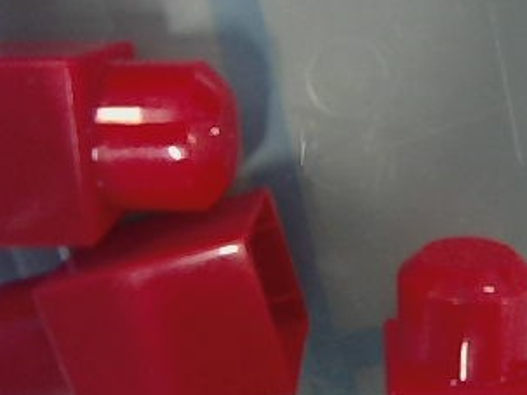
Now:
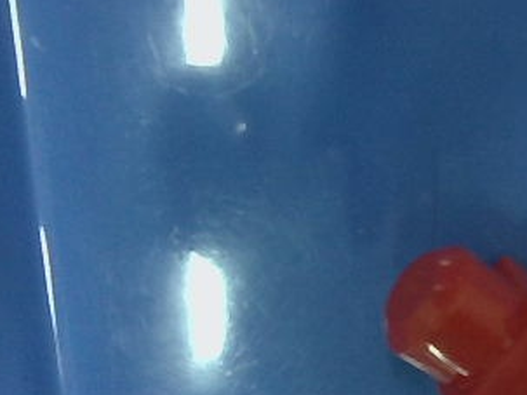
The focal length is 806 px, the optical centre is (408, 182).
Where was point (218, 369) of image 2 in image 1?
out of view
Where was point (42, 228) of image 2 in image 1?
out of view
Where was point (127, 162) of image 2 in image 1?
out of view
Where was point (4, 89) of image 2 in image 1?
out of view
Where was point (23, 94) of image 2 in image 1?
out of view
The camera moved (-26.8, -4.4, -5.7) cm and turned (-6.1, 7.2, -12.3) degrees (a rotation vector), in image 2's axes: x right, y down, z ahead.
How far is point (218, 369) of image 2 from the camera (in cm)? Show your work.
Same point in image 1: out of view, so can't triangulate
Depth ≈ 19.5 cm
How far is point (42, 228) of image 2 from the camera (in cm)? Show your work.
Same point in image 1: out of view, so can't triangulate
Depth ≈ 17.6 cm
